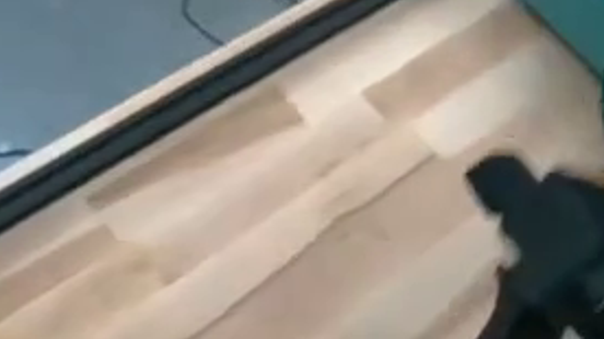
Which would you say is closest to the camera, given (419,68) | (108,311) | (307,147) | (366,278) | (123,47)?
(108,311)

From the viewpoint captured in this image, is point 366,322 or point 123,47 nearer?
point 366,322

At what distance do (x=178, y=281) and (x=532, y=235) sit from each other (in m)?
0.282

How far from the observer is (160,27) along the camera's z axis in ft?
5.313

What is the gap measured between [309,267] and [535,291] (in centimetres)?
26.3

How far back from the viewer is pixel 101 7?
1621 millimetres

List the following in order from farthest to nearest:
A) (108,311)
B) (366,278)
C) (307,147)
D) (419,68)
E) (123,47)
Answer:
(123,47) → (419,68) → (307,147) → (366,278) → (108,311)

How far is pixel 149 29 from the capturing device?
161.2cm

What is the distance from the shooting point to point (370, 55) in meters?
0.599

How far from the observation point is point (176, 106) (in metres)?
0.537

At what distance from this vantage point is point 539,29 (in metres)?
0.643

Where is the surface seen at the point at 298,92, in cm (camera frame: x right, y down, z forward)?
(-0.3, -5.9, 57.1)

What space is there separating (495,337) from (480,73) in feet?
1.119

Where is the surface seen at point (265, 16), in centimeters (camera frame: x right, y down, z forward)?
(-8.5, -34.5, 167.3)

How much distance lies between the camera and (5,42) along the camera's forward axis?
154.2 cm

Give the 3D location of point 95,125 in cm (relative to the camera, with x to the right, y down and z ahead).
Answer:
(-15.1, -3.1, 51.8)

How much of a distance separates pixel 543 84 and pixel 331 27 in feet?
0.608

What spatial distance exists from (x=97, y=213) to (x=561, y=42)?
0.419 metres

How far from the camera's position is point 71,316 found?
459 mm

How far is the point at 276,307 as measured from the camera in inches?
19.08

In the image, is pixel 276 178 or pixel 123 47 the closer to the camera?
pixel 276 178

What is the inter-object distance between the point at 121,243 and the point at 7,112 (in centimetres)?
110.3

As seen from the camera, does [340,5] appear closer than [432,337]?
No
